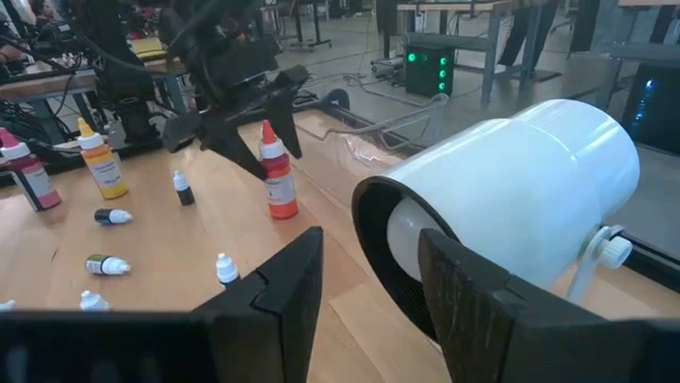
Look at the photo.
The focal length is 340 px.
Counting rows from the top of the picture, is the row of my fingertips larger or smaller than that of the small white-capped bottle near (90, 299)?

The row number is smaller for the fingertips.

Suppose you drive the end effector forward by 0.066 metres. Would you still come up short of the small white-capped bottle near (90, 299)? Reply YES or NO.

YES

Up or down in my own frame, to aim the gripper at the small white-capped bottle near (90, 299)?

For pointing at the small white-capped bottle near (90, 299), the required vertical shift in the gripper's own frame is down.

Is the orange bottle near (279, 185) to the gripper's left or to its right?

Horizontally, the orange bottle near (279, 185) is offset from the gripper to the left.

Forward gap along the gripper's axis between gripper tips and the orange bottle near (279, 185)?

Depth-wise, along the approach, the orange bottle near (279, 185) lies in front of the fingers by 0.279 metres.

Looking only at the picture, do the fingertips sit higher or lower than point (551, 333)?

In the picture, the fingertips appear higher than point (551, 333).

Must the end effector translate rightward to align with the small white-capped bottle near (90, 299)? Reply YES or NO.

NO

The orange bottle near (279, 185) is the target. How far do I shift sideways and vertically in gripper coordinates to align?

To center the orange bottle near (279, 185) on the tool axis, the gripper moves 0.079 metres left and 0.078 metres down.

